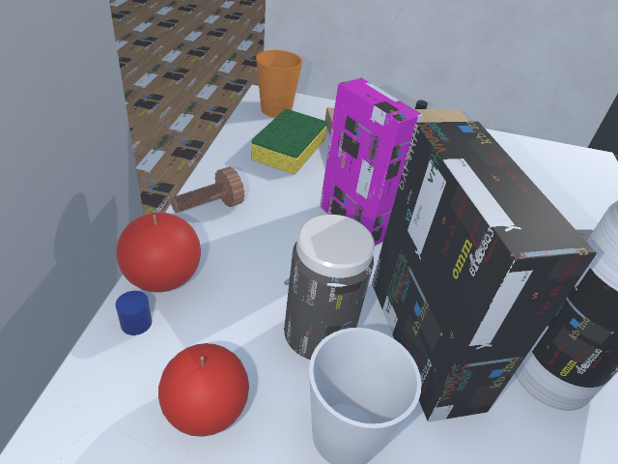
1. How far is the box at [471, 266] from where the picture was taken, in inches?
Maybe 13.4 inches.
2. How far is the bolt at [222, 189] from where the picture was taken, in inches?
Maybe 23.4 inches.
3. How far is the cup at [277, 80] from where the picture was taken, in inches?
Maybe 29.3 inches.
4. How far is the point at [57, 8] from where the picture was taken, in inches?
Maybe 28.1 inches.
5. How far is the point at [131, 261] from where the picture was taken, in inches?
Maybe 18.0 inches.
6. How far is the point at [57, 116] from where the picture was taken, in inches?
Maybe 30.2 inches.
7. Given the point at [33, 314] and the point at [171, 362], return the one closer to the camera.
the point at [171, 362]
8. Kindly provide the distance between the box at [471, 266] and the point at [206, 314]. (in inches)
approx 10.5 inches
